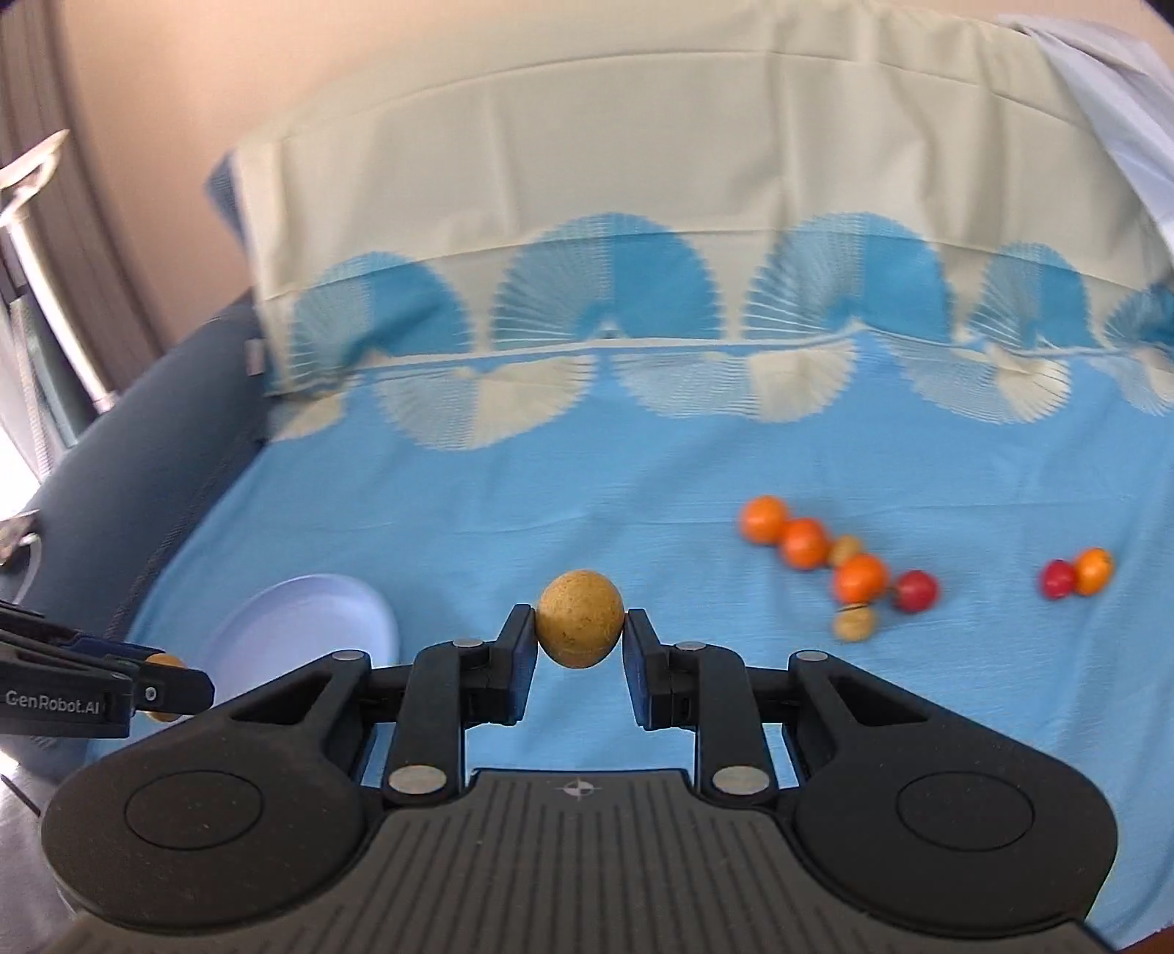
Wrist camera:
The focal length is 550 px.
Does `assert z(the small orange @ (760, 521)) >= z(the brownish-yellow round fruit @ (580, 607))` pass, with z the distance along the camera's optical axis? yes
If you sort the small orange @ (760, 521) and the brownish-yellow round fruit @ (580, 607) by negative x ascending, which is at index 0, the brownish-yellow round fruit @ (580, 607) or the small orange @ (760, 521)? the small orange
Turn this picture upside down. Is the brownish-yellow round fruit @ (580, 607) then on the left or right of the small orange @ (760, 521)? right
